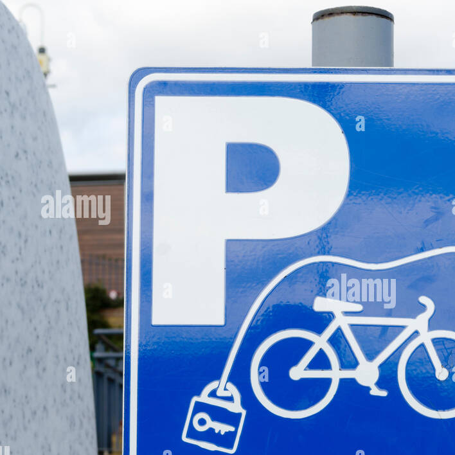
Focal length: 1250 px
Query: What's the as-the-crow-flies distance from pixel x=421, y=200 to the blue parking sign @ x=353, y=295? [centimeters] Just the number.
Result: 10.7
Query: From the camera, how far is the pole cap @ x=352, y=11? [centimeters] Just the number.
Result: 116.2
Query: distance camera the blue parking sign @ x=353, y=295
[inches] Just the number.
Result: 43.5
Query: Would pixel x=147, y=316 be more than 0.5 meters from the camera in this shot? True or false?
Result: True.
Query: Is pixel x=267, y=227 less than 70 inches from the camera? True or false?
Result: True.
